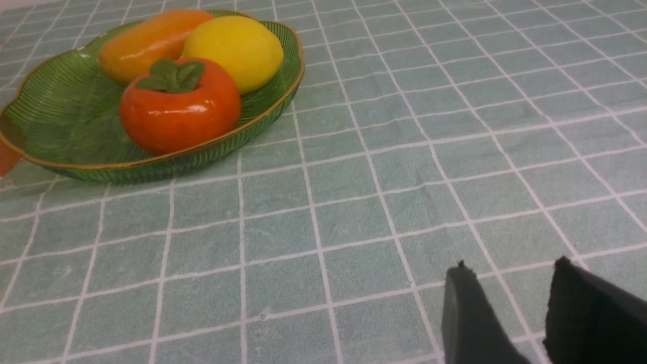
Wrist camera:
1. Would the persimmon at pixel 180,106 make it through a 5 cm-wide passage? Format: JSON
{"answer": false}
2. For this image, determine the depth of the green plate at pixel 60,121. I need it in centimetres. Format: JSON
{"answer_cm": 40.4}
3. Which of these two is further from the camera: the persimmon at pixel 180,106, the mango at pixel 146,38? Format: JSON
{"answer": "mango"}
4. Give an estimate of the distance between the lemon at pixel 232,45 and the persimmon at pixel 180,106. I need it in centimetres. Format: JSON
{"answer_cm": 8.7}
